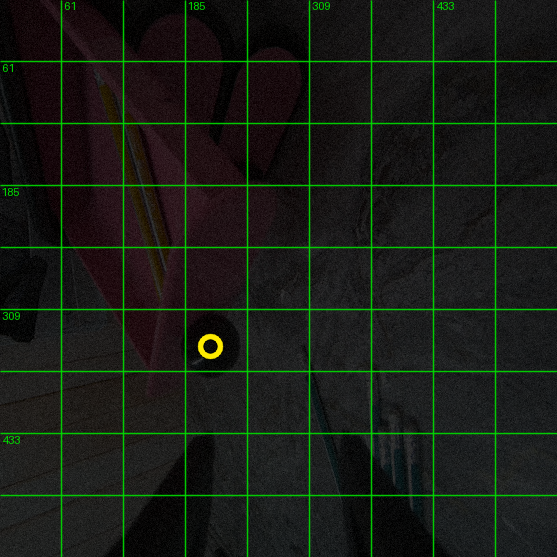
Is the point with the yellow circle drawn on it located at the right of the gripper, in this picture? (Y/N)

N.

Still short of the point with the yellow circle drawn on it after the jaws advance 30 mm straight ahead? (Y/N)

Y.

